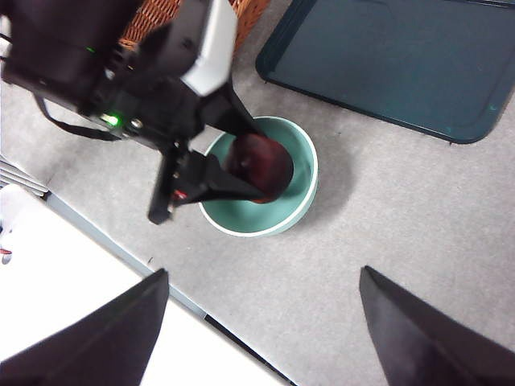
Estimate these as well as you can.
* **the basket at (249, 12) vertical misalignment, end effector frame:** 0.115 m up.
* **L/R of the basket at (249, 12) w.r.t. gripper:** Left.
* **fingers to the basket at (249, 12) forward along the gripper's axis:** 0.386 m.
